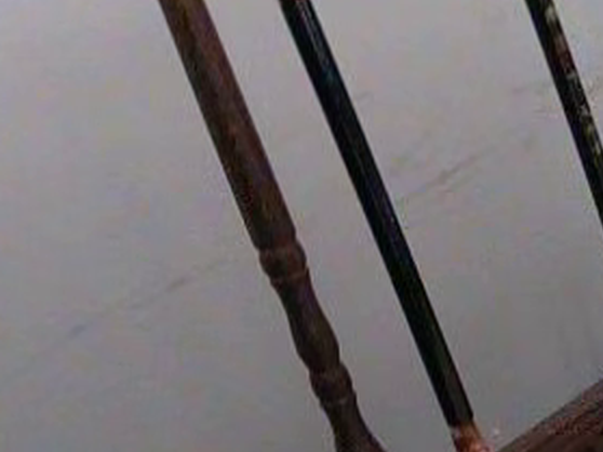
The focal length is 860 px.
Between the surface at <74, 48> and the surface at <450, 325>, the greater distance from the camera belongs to the surface at <450, 325>.
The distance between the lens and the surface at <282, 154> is 41.0 cm.
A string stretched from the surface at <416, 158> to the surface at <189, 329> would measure 14.4 cm.
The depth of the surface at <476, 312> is 46.5 cm.
